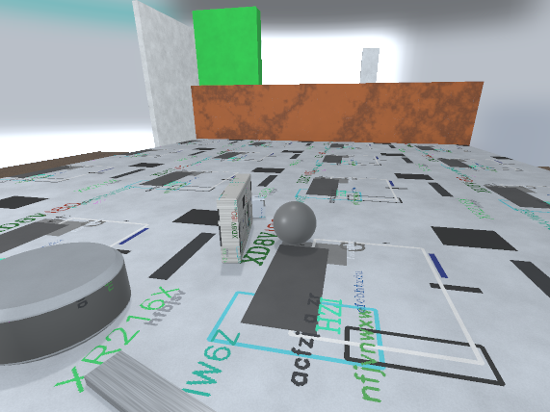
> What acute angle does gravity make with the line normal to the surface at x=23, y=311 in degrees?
45
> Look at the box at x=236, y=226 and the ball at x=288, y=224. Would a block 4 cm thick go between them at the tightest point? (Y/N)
N
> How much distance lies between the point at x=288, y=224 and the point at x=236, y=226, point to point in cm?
5
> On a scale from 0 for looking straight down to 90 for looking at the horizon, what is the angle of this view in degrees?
72
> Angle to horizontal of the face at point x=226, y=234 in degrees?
90
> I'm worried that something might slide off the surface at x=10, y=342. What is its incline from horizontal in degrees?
90
